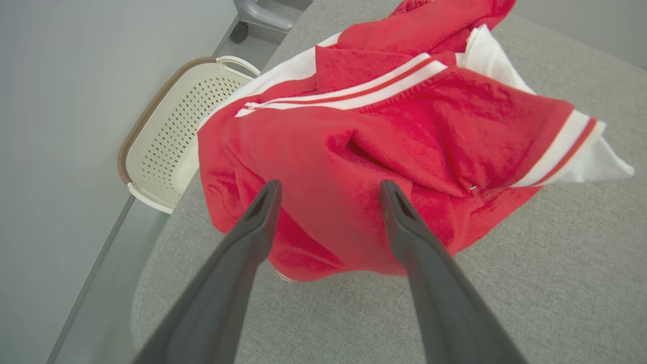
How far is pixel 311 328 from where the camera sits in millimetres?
182

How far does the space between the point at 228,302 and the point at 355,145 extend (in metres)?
0.081

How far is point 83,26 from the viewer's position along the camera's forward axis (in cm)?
32.1

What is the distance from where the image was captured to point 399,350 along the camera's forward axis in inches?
6.90

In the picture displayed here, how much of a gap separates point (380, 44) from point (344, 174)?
0.142 metres

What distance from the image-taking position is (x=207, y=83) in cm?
54.2

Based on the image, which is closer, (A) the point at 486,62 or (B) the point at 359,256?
(B) the point at 359,256

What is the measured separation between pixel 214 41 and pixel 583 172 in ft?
2.251

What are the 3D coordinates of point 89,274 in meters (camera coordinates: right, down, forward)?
(-0.447, 0.191, 0.450)

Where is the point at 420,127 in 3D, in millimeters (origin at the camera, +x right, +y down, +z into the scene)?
(63, -30, 158)

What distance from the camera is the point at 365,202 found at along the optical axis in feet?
0.352

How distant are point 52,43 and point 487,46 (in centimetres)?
48.0

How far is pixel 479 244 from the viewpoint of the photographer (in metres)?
0.190

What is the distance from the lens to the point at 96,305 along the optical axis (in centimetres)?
45.4

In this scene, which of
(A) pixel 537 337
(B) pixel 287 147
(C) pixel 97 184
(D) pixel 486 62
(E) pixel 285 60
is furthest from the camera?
(C) pixel 97 184

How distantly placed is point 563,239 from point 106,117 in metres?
0.607

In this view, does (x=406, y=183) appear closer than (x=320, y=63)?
Yes

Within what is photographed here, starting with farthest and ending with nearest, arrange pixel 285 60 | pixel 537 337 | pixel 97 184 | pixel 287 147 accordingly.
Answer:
pixel 97 184
pixel 285 60
pixel 537 337
pixel 287 147

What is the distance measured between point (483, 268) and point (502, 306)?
0.097ft

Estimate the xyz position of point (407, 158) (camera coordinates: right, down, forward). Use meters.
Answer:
(0.045, -0.009, 0.133)

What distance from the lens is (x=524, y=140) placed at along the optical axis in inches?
4.99

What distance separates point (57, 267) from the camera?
0.391m

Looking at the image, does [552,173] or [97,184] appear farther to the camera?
[97,184]
